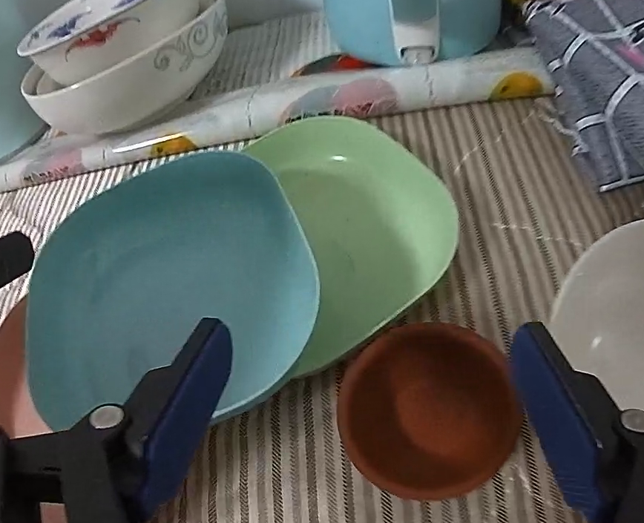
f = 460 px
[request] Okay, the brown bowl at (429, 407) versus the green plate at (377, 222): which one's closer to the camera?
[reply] The nearer one is the brown bowl.
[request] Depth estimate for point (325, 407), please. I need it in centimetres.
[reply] It's about 20.8 cm away.
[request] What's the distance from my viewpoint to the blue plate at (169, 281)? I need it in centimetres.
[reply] Close to 22.8 cm.
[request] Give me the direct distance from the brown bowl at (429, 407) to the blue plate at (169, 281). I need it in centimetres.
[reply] Approximately 14.0 cm.
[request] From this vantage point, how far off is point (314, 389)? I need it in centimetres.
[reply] Somewhere near 21.3 cm.
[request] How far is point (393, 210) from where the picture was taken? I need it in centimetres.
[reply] Approximately 25.5 cm.
